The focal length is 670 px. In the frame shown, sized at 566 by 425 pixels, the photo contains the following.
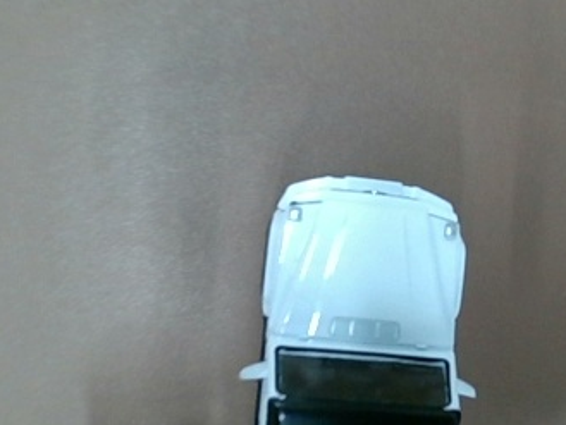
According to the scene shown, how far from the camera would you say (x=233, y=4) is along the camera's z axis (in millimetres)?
192

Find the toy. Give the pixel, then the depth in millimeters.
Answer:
[360, 406], 139 millimeters

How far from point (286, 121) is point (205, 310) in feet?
0.190

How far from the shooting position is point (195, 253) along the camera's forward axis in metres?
0.192

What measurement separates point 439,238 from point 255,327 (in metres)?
0.061

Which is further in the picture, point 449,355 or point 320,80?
point 320,80

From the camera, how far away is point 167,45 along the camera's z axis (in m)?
0.192

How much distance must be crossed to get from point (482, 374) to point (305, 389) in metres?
0.072

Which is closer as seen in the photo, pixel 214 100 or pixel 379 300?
pixel 379 300

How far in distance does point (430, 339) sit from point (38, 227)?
112mm

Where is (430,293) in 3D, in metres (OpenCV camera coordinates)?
(0.036, 0.019, 0.157)

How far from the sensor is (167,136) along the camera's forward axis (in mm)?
192

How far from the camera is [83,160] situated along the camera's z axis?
19.3 centimetres

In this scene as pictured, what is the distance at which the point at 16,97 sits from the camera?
0.636 feet

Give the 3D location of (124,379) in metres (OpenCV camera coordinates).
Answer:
(-0.044, 0.047, 0.192)

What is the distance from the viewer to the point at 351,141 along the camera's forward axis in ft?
0.625

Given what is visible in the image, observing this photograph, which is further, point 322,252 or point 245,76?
point 245,76

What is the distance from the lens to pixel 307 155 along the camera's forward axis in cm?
19.1
